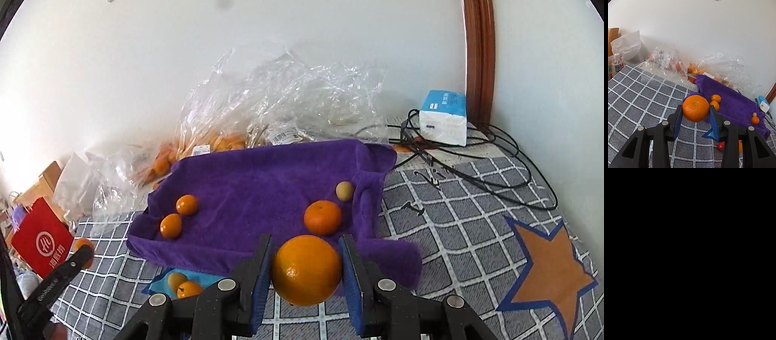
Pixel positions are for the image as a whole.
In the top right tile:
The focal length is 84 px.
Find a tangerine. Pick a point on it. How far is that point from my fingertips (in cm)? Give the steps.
Where the fingertips would meet: at (695, 107), depth ≈ 13.1 cm
Tangerine: at (695, 108), depth ≈ 10.4 cm
Ahead = object depth − fingertip depth = 10.4 − 13.1 = -2.7 cm
Right of the fingertips ≈ 0.0 cm
Down from the fingertips ≈ -0.7 cm
Total distance = √(ahead² + right² + down²) = √((-2.7)² + 0.0² + (-0.7)²) = 2.8 cm
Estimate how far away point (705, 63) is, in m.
0.43
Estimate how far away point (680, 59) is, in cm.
36.4
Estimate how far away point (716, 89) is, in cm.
36.8
